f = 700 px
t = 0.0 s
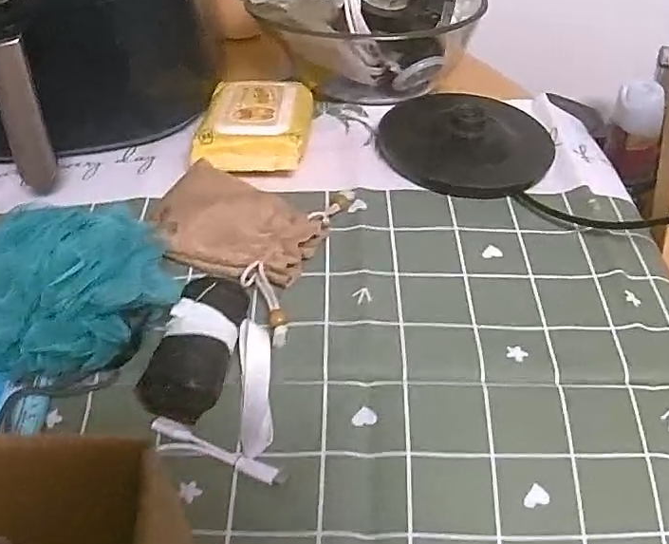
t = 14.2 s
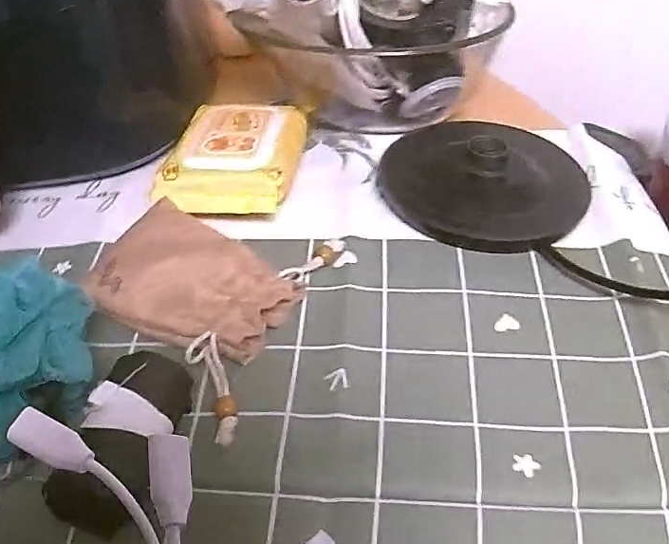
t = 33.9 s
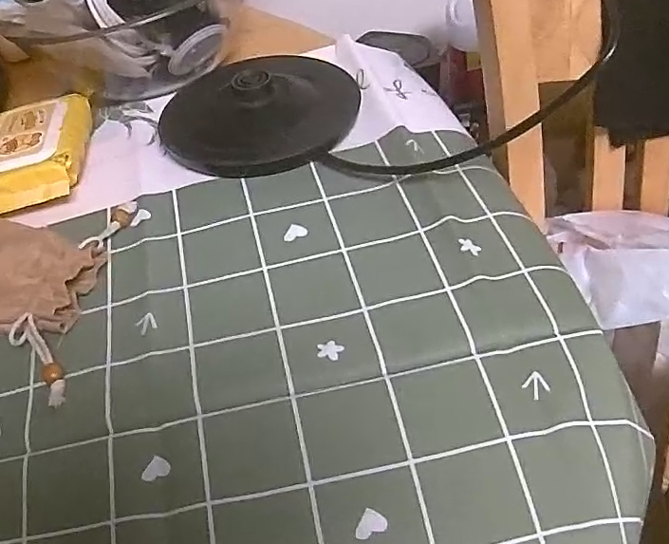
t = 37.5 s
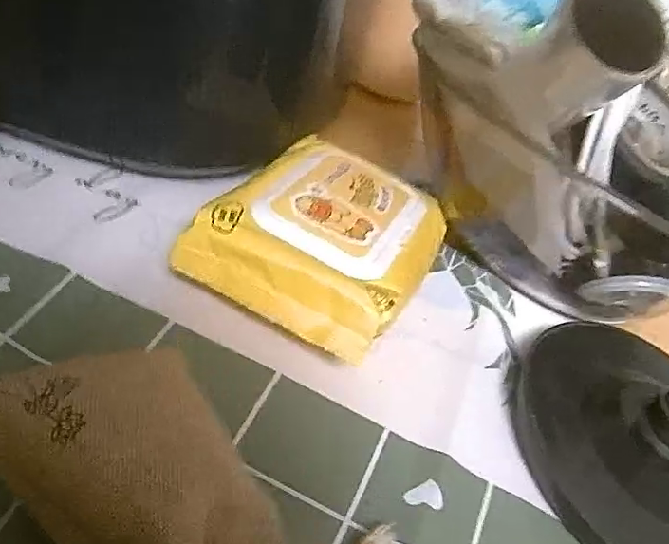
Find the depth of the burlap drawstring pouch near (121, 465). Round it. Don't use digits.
Fourteen centimetres.
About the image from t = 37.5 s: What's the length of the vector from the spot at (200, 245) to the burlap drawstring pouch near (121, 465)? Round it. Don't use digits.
Fifteen centimetres.
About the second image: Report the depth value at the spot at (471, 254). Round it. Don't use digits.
Forty-five centimetres.
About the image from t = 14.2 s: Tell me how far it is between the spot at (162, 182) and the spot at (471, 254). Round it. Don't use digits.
Twenty-one centimetres.
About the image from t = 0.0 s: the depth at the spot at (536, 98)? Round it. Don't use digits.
Sixty-seven centimetres.
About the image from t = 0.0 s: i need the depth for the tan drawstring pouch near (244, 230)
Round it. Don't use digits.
Fifty centimetres.
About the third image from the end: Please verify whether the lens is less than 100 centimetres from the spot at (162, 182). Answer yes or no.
Yes.
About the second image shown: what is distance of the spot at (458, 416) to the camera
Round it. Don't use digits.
Thirty-five centimetres.
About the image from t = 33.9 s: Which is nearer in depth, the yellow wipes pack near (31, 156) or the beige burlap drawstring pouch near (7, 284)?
The beige burlap drawstring pouch.
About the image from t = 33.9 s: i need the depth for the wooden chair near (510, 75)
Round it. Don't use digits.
Forty-six centimetres.
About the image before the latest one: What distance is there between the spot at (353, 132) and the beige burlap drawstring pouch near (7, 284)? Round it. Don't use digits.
Twenty-six centimetres.
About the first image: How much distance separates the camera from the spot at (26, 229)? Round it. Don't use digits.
Thirty-nine centimetres.
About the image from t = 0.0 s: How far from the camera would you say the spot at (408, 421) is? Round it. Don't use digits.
Forty centimetres.
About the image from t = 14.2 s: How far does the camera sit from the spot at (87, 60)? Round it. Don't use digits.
Forty-eight centimetres.
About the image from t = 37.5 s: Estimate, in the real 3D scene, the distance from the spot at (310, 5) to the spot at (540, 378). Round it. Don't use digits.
Twenty-one centimetres.
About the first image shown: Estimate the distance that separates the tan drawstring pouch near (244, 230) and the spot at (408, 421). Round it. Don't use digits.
Eighteen centimetres.
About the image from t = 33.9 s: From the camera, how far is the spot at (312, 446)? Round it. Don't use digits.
Thirty-three centimetres.
